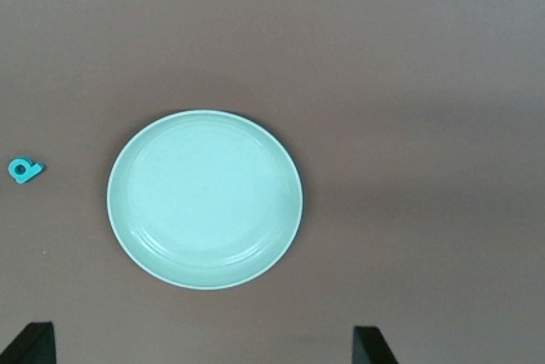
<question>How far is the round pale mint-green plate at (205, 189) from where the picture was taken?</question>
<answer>Around 53.2 cm.</answer>
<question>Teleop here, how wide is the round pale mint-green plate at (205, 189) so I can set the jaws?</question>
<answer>Around 19.7 cm.</answer>
